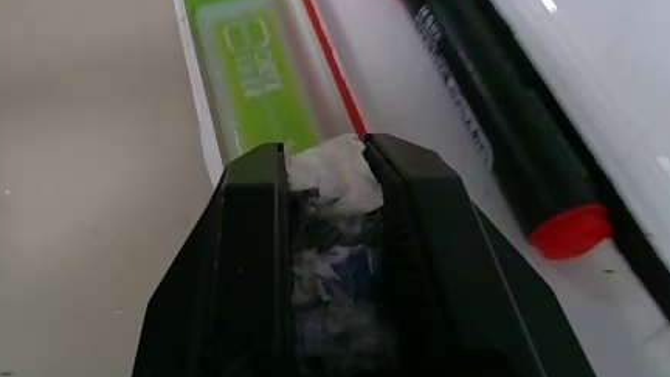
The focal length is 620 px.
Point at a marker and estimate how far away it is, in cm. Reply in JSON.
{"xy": [543, 179], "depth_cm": 14.0}
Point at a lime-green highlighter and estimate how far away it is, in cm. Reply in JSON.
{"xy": [255, 84], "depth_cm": 16.6}
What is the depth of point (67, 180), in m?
0.173
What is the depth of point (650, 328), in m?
0.131
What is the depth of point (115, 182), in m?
0.171
